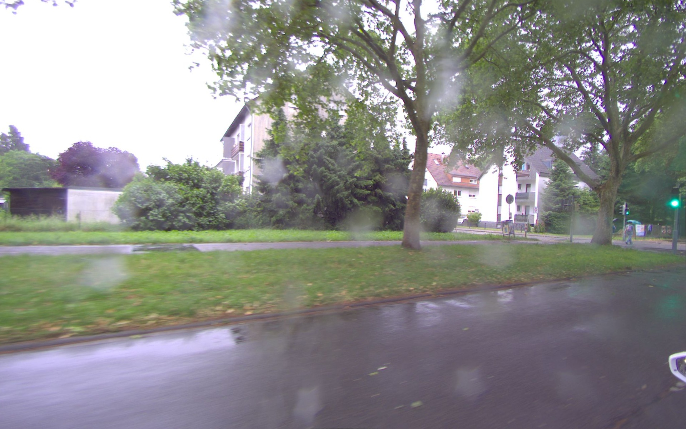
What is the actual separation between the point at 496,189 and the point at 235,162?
1420 inches

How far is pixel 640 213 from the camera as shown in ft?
164

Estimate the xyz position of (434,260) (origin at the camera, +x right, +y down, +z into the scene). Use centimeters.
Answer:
(248, 118, 983)

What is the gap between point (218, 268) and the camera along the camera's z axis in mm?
7515

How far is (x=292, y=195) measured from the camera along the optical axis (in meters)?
26.2

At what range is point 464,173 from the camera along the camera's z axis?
2549 inches

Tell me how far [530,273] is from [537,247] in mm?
6394

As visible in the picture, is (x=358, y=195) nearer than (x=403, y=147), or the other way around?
(x=358, y=195)

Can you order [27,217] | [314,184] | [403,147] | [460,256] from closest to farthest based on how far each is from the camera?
1. [460,256]
2. [27,217]
3. [314,184]
4. [403,147]

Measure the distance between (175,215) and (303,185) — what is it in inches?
369

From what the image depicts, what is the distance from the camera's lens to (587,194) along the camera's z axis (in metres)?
43.0

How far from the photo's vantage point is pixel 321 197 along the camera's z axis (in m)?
27.3

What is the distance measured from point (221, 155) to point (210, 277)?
3549 cm

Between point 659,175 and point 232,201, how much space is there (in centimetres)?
5238

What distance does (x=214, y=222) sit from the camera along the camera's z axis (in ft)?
74.8

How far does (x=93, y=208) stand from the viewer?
76.0 feet

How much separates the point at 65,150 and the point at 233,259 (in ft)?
151

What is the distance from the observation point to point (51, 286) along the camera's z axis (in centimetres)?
575

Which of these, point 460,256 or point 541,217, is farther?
point 541,217

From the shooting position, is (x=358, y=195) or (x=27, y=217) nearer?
(x=27, y=217)

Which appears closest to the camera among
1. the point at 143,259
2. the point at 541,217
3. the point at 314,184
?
the point at 143,259

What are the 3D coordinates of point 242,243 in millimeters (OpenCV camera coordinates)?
(-3711, 928, 12643)

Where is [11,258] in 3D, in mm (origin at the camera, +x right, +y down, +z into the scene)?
(-6979, 836, 7344)
